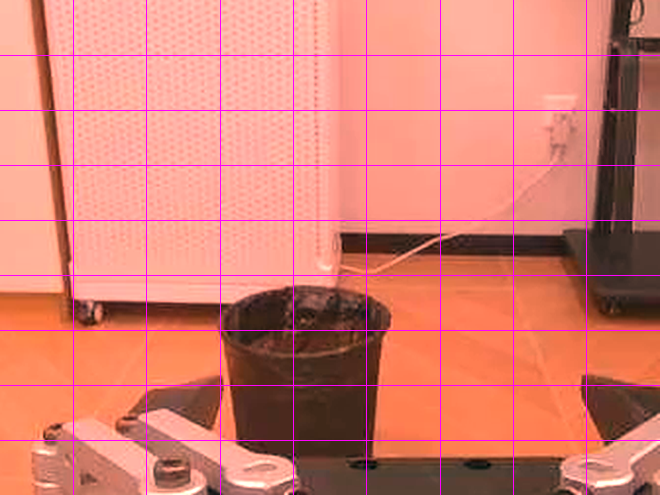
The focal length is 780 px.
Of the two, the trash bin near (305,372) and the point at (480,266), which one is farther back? the point at (480,266)
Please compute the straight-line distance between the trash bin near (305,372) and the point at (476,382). 0.56 m
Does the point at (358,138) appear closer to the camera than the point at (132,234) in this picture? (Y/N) N
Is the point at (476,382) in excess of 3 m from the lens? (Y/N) N
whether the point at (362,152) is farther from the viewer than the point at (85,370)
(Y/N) Y
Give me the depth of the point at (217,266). 1.65 m
